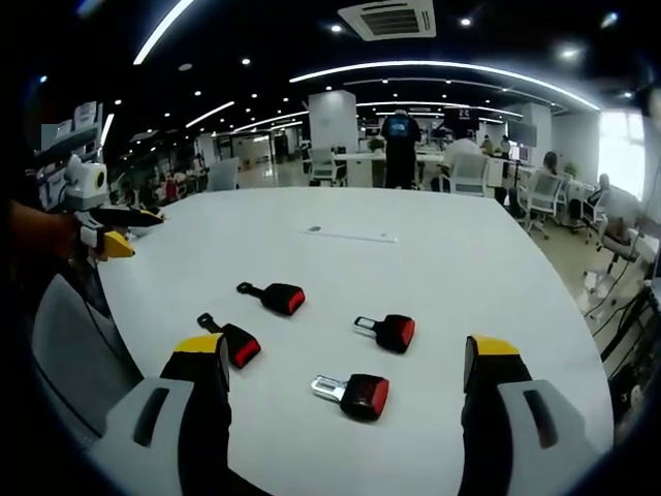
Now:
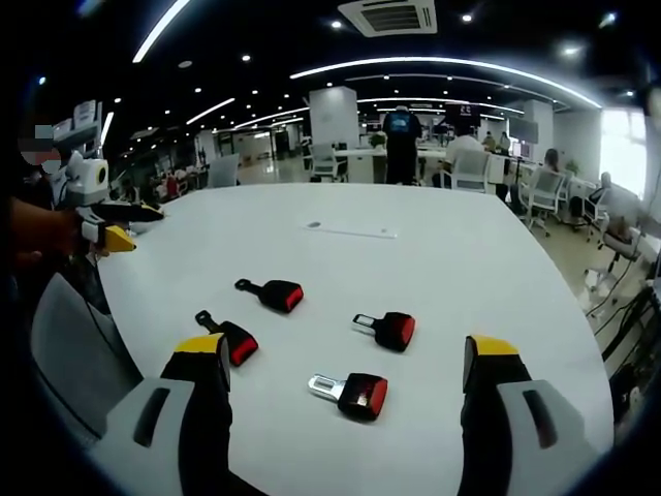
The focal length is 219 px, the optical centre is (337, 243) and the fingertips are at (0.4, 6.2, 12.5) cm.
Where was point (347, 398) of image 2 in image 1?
[349, 399]
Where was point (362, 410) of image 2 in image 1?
[364, 410]
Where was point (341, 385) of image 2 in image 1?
[343, 386]
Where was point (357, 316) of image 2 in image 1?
[358, 319]
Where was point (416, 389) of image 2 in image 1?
[417, 389]
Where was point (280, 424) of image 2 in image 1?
[283, 424]
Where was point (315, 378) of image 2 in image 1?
[318, 379]
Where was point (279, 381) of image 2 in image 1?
[281, 382]
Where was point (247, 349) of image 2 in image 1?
[250, 351]
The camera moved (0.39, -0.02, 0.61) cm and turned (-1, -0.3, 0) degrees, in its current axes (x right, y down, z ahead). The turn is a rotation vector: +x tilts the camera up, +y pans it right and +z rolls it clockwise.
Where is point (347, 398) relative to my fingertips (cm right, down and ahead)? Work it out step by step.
Match in image 1: (349, 399)
Lens distortion: too large to triangulate
Depth ≈ 19.0 cm
Right of the camera ≈ 1.1 cm
Down from the camera ≈ 16.6 cm
From the fingertips = (right, down, depth) - fingertips = (1.1, 16.6, 19.0) - (0.4, 6.2, 12.5) = (0.7, 10.4, 6.5) cm
Between the fingers? no
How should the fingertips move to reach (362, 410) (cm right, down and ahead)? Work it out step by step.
Match in image 1: (364, 410)
Lens distortion: too large to triangulate
Depth ≈ 17.8 cm
Right of the camera ≈ 2.6 cm
Down from the camera ≈ 17.5 cm
From the fingertips = (right, down, depth) - fingertips = (2.6, 17.5, 17.8) - (0.4, 6.2, 12.5) = (2.2, 11.3, 5.3) cm
Between the fingers? no
